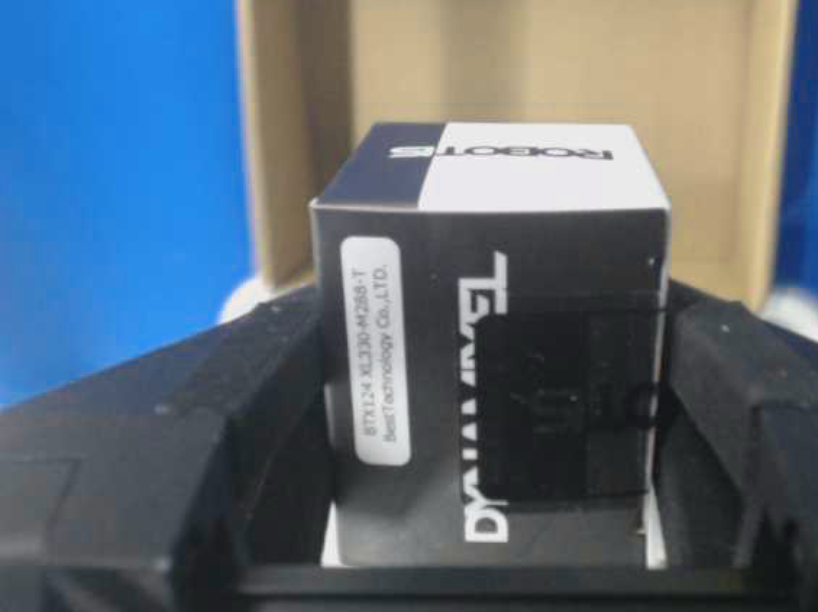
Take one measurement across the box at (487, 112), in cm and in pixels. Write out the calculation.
Physical size: about 22.2 cm
Edges: (243, 112), (785, 112)
Apparent size = 785 - 243 = 542 px
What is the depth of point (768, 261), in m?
0.390
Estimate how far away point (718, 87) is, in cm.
43.4
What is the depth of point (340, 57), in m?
0.453
